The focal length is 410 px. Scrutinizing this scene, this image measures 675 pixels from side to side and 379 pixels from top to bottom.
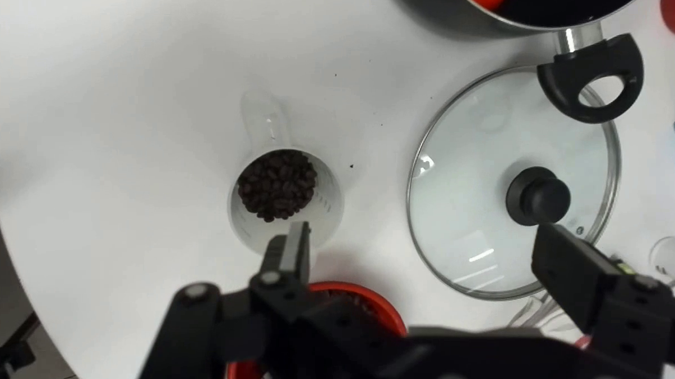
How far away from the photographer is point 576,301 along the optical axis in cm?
13.2

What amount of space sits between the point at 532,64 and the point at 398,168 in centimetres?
17.7

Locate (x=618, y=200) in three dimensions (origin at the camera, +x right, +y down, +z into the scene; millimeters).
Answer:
(333, 13, 482)

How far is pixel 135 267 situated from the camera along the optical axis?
1.181ft

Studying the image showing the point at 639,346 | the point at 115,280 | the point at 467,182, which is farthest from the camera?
the point at 467,182

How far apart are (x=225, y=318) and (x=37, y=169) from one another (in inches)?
11.93

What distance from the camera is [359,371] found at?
0.080 meters

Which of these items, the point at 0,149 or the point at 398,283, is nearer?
the point at 0,149

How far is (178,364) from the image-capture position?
0.084m

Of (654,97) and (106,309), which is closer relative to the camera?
(106,309)

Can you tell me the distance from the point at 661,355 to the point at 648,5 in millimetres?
491

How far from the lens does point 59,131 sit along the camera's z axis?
320 mm

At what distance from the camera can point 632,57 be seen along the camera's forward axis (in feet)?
1.053

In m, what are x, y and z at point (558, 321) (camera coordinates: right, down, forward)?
(0.258, 0.154, 0.478)

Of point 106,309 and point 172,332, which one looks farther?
point 106,309

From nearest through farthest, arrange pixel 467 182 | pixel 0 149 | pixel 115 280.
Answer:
1. pixel 0 149
2. pixel 115 280
3. pixel 467 182

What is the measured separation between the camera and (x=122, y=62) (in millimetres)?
320

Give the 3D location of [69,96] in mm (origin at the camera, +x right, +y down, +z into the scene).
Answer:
(-204, -71, 317)

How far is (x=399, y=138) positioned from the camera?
0.393m

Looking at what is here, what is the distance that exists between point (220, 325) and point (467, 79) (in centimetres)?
36.3

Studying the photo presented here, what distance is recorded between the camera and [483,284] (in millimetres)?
455

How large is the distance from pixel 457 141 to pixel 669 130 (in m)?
0.279

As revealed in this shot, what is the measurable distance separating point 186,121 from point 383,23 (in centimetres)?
18.9
